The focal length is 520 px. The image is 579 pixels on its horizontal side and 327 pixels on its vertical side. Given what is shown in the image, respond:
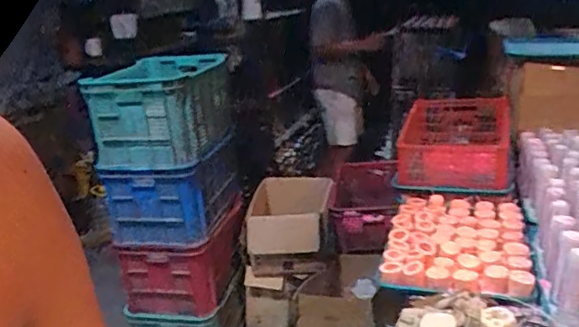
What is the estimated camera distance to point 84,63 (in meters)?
2.711

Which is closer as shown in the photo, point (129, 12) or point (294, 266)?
point (294, 266)

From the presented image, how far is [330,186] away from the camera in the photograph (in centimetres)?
200.0

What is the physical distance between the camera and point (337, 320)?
1715 mm

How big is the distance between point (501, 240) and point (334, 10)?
173.7 cm

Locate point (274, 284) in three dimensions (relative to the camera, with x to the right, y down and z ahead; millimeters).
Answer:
(-55, 447, 1936)

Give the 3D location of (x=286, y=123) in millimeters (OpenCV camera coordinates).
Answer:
(-16, -221, 2891)

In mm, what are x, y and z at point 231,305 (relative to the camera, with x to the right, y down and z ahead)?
(-222, 545, 2011)

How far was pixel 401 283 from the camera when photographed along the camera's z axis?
113.7cm

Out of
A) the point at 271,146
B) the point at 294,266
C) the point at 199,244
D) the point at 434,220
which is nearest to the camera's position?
the point at 434,220

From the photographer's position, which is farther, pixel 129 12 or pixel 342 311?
pixel 129 12

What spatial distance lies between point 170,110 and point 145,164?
0.194m

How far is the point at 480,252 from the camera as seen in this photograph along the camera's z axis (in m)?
1.178

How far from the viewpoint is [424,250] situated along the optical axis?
3.990 feet

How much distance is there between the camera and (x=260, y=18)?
8.911 feet

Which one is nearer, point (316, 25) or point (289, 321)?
point (289, 321)

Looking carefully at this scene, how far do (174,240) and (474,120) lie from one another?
3.416ft

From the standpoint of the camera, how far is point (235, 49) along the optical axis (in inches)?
104.79

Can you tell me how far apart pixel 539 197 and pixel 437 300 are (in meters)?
0.587

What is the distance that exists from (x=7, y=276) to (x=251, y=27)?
2.651 meters

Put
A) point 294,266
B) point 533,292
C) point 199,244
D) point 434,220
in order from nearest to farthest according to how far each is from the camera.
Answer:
point 533,292
point 434,220
point 199,244
point 294,266

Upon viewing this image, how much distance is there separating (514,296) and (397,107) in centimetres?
130.3

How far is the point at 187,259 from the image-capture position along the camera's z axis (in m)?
1.679
